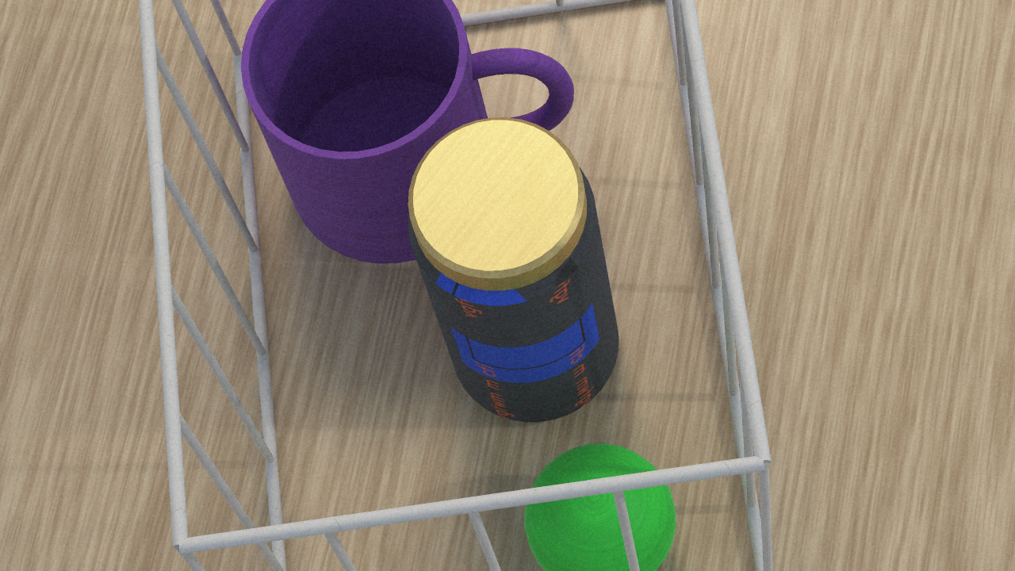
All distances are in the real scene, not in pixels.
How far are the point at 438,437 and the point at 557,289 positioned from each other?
13.7cm

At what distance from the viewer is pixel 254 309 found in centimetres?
101.9

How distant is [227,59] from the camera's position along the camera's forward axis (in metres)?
1.071

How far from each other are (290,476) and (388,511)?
21.5 centimetres

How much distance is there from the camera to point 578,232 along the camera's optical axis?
2.855 ft

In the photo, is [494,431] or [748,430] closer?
[748,430]

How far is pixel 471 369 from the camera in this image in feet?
3.122

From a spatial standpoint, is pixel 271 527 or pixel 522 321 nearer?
pixel 271 527

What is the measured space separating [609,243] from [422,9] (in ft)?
0.400

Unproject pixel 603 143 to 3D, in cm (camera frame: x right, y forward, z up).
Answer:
(4.0, 103.6, 5.9)

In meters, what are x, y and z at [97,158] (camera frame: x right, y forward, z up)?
(-0.173, 1.059, 0.054)

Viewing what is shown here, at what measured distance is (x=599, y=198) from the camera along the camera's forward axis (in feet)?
3.368

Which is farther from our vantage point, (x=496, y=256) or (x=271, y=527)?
(x=496, y=256)

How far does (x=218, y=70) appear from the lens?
1069mm

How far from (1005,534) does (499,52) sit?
0.265 metres

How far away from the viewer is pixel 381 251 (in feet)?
3.329

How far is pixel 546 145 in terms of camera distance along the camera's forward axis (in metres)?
0.876

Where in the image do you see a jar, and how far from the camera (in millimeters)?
(515, 268), 859 millimeters
